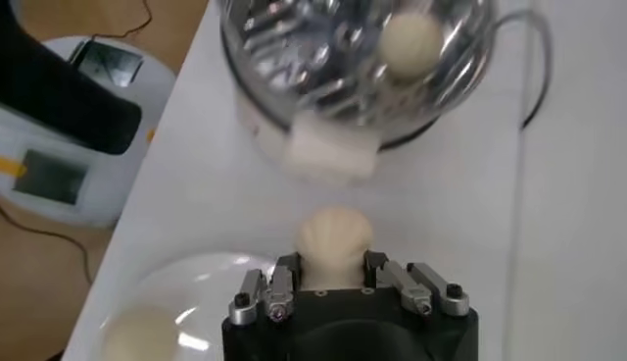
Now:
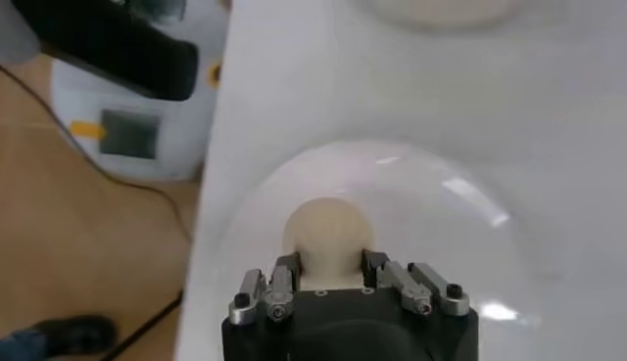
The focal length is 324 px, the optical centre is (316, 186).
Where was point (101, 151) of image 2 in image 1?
[15, 189]
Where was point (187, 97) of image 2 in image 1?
[122, 152]
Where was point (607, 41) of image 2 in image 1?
[425, 197]
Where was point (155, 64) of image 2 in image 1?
[94, 120]
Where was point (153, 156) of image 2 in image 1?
[73, 201]
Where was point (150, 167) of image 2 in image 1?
[67, 211]
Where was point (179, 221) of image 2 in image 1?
[87, 264]
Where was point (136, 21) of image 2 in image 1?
[84, 81]
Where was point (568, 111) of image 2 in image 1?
[393, 243]
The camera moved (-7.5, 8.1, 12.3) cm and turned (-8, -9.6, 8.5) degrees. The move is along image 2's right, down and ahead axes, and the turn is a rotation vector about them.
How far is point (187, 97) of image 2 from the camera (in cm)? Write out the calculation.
In image 1: (122, 152)
Lens distortion: small
With the camera's turn undone = (122, 152) rotated by (8, 9.6, -8.5) degrees = (181, 134)
Disparity in y = 134 - 97 = 37 px
Pixels from centre = 134 - 186 = -52 px
Depth = (focal length × move down - pixels from centre × move ahead) / disparity = (324 × 8.1 - (-52) × 12.3) / 37 = (2624.4 - (-639.6)) / 37 = 3264 / 37 = 88.2 cm
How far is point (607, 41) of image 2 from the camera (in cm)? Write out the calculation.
In image 1: (425, 197)
Lens distortion: small
With the camera's turn undone = (425, 197) rotated by (8, 9.6, -8.5) degrees = (488, 129)
Disparity in x = 488 - 607 = -119 px
Pixels from centre = 488 - 316 = 172 px
Depth = (focal length × move right - pixels from centre × move ahead) / disparity = (324 × (-7.5) - 172 × 12.3) / (-119) = (-2430 - 2115.6) / (-119) = -4545.6 / (-119) = 38.2 cm
